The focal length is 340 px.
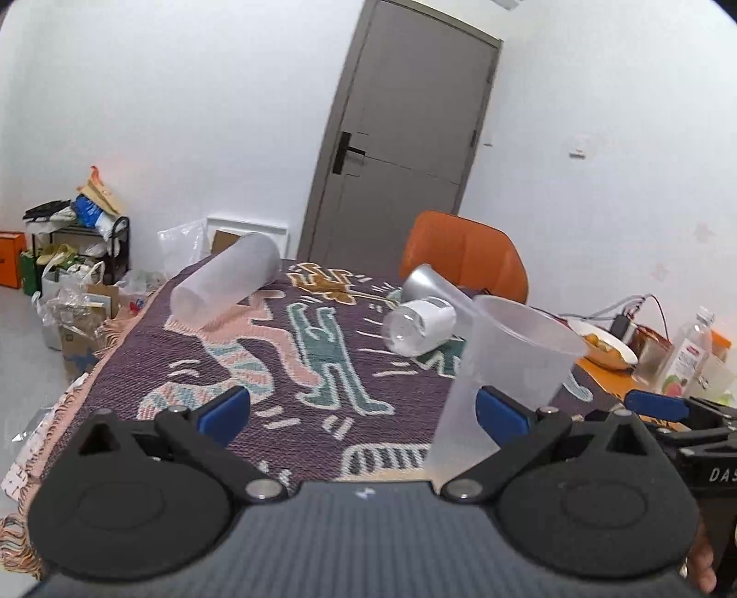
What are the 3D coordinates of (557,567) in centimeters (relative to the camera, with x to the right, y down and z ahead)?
(3.0, 4.0, 3.5)

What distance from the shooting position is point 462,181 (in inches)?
74.68

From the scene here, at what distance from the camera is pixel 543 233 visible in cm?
129.9

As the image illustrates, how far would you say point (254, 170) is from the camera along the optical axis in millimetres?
1625

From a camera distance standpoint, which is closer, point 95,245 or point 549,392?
point 549,392

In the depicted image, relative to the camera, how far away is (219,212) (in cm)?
166.7

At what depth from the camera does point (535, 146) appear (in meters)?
1.34

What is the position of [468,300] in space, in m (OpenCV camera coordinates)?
(0.166, -0.011, 0.535)

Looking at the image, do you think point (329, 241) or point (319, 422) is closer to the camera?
point (319, 422)

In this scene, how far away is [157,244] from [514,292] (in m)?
1.76

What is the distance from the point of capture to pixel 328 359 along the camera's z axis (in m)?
0.39

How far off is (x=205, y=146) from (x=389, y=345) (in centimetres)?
162.7

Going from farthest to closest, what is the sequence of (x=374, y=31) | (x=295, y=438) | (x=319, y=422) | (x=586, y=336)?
(x=374, y=31), (x=586, y=336), (x=319, y=422), (x=295, y=438)

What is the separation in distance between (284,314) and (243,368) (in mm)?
139

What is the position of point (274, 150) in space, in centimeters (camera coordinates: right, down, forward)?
(-46.9, -81.8, 160.6)

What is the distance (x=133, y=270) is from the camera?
154.2 centimetres

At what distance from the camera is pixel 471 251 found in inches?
41.95

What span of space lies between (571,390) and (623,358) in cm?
31.5

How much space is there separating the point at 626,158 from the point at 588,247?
1.240ft

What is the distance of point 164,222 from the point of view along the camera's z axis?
5.226 ft

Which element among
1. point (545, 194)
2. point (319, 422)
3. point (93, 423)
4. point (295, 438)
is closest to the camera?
point (93, 423)

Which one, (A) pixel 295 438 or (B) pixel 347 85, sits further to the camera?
(B) pixel 347 85

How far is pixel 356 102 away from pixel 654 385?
175.8cm
